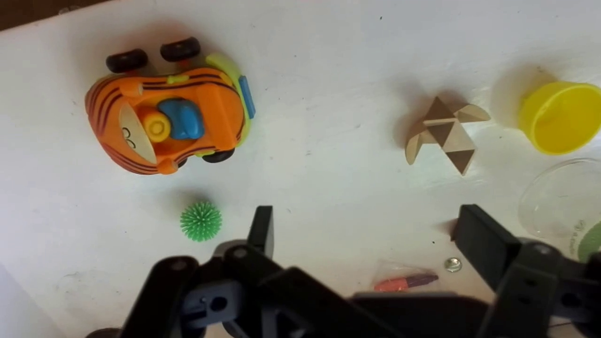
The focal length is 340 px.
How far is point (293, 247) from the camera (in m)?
0.372
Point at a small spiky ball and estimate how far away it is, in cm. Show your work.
Pixel: (201, 222)
Edges: (186, 236), (216, 206)
Apparent size = sqrt((216 - 186)^2 + (236 - 206)^2) = 42 px
Real size: about 3.8 cm
Distance = focal length * real size / apparent size = 340 * 3.8 / 42 = 30.8 cm
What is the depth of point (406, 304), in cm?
9.2
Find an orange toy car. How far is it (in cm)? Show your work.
Pixel: (173, 119)
Edges: (91, 126), (248, 88)
Apparent size = sqrt((248 - 91)^2 + (126 - 88)^2) = 162 px
Real size: about 11.7 cm
Distance = focal length * real size / apparent size = 340 * 11.7 / 162 = 24.6 cm
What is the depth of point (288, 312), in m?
0.086
